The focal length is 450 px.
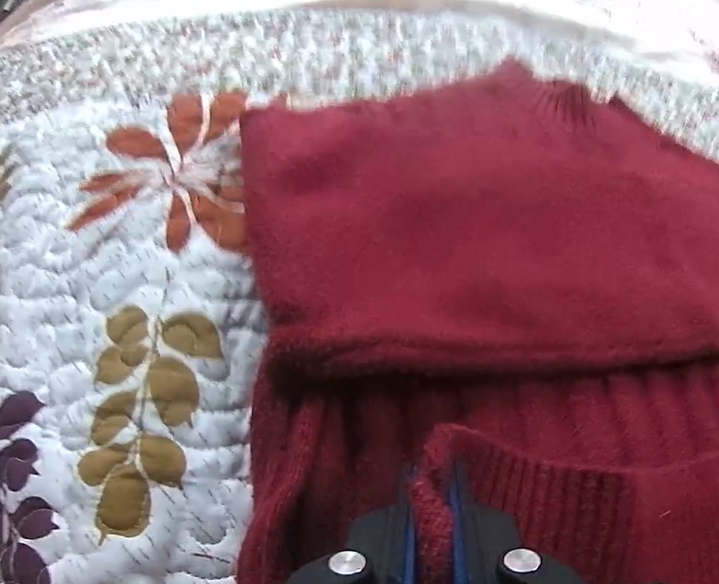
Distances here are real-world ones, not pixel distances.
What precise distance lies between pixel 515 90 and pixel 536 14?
0.217m

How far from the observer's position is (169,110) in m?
0.271

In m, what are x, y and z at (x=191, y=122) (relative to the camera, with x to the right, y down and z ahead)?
(-0.110, -0.111, 0.266)

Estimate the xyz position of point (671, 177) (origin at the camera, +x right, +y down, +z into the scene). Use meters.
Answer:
(0.229, -0.097, 0.277)

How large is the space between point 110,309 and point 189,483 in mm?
87

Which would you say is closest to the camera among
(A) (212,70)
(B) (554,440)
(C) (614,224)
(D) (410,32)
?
(B) (554,440)

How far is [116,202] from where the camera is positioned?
219mm

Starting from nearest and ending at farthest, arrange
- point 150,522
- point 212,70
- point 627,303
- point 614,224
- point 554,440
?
point 150,522
point 554,440
point 627,303
point 614,224
point 212,70

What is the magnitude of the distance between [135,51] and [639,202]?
419 mm

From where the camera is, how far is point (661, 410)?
6.69 inches

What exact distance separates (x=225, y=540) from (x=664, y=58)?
646 mm

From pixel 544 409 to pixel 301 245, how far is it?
0.412 feet

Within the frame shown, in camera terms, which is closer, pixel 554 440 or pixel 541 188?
pixel 554 440

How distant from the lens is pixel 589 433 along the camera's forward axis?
0.533ft

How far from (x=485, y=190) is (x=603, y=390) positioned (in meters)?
0.123

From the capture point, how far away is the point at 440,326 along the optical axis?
7.01 inches

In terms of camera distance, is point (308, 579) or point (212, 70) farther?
point (212, 70)

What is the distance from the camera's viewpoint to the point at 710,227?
0.794 feet

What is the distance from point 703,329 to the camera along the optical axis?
19.0cm

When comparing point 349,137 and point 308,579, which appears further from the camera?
point 349,137

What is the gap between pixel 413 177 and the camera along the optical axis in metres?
0.239

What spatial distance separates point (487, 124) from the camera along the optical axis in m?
0.274

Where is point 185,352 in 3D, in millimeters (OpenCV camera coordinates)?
(-72, 22, 175)
